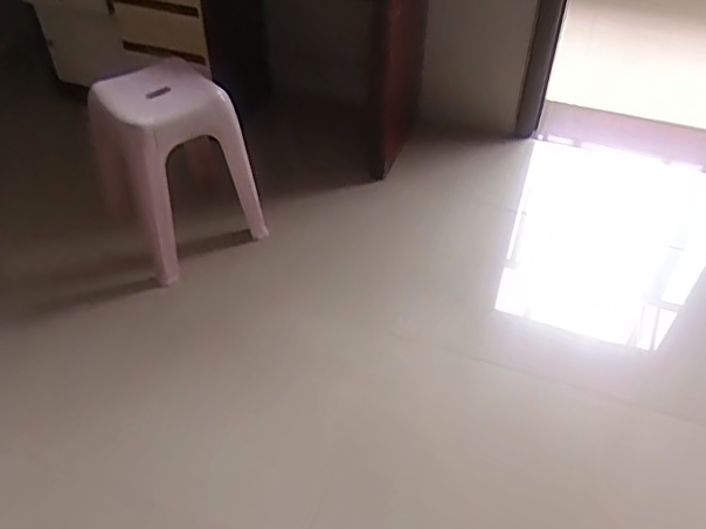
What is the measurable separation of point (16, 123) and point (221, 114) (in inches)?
33.23

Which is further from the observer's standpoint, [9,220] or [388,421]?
[9,220]

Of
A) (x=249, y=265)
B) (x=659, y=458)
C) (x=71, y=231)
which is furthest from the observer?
(x=71, y=231)

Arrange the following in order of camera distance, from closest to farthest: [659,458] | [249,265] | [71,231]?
[659,458]
[249,265]
[71,231]

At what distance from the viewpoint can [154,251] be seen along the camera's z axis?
5.417 ft

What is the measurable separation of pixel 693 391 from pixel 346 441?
866 millimetres

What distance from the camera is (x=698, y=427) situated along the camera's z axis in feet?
4.89

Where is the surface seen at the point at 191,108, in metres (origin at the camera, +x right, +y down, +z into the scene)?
(-0.387, -0.373, 1.567)

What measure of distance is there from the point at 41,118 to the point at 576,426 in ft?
6.05

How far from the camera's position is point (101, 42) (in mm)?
2002

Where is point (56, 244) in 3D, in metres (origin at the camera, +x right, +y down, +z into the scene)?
(-0.900, -0.062, 1.991)

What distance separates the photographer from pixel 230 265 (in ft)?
5.89

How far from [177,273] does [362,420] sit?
624 millimetres

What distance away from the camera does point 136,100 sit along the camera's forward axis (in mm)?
1555

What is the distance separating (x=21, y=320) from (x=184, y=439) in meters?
0.56

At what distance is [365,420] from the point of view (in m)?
1.74

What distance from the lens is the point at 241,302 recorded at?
71.81 inches

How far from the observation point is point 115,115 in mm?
1532

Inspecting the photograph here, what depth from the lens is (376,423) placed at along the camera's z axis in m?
1.72

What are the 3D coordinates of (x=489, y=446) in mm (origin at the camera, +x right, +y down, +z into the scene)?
(348, 465, 1675)

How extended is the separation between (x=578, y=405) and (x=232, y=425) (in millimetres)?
905

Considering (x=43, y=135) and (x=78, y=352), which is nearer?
(x=78, y=352)

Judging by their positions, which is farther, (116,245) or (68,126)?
(68,126)
